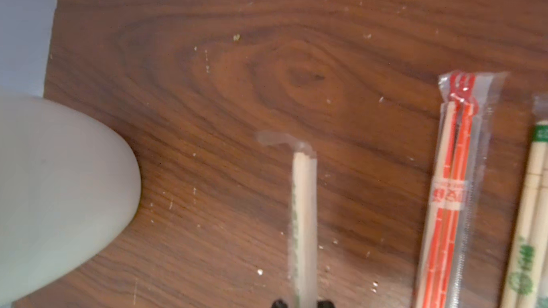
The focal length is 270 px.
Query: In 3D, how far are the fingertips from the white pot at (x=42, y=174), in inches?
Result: 4.5 inches
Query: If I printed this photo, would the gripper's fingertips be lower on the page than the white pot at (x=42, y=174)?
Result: yes
